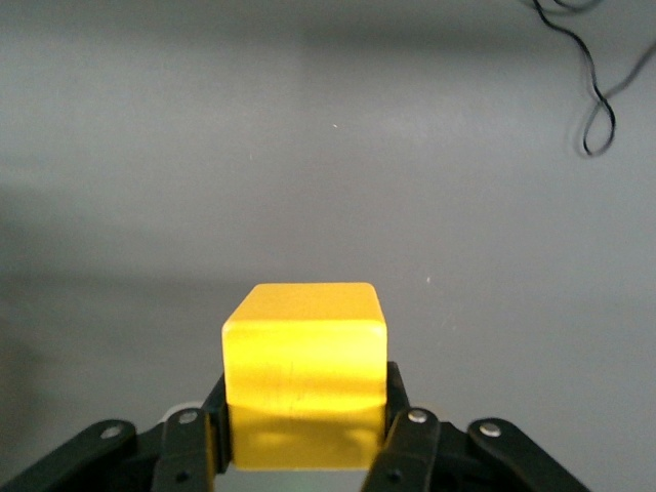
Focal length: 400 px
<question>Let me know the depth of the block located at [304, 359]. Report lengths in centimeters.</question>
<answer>about 12 centimeters</answer>
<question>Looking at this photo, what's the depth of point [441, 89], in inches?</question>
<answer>about 21 inches</answer>
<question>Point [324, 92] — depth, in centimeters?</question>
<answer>about 54 centimeters</answer>
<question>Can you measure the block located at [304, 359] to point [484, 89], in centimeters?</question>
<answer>about 52 centimeters</answer>
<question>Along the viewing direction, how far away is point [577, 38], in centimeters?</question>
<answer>about 51 centimeters</answer>
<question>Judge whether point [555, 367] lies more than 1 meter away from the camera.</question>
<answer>no</answer>
